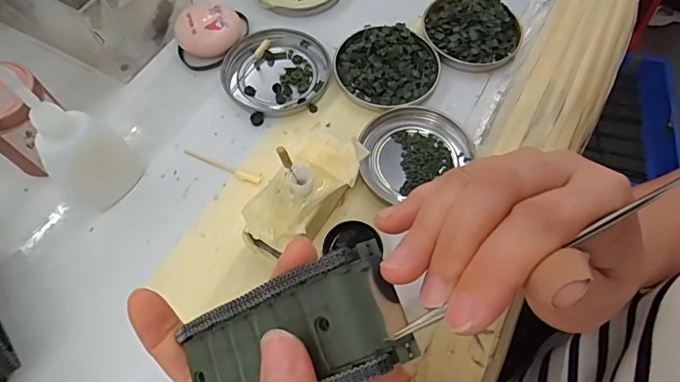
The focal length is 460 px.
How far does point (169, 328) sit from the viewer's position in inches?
8.00

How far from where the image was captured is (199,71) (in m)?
0.352

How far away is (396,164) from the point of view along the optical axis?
317 mm

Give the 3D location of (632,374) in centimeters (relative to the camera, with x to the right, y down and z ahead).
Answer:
(15.0, 9.4, 23.5)

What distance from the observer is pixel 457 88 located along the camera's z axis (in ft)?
1.132

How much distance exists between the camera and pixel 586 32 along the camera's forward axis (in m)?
0.356

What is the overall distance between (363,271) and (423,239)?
24 millimetres

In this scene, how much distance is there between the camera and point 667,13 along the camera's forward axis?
1396 mm

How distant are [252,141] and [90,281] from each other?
0.130 meters

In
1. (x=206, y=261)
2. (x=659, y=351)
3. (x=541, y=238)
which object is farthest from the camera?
(x=206, y=261)

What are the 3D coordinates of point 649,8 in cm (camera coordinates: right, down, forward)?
(80.8, -47.7, 113.8)

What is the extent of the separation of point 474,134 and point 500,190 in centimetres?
18.3

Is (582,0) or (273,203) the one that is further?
(582,0)

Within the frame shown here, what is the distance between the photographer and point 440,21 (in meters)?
0.366

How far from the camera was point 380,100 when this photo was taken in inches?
13.14

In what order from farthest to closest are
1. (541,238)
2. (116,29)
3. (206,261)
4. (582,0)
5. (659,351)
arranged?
(582,0) → (116,29) → (206,261) → (659,351) → (541,238)

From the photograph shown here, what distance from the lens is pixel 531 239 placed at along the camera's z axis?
14.3 cm

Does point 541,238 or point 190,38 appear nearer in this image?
point 541,238

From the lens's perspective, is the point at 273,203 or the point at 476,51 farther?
the point at 476,51

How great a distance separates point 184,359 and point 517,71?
30.0 cm

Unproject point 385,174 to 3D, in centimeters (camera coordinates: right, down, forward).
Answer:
(3.1, -1.2, 31.3)

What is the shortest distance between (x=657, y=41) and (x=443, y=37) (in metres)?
1.523

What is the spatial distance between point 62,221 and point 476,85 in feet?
0.989
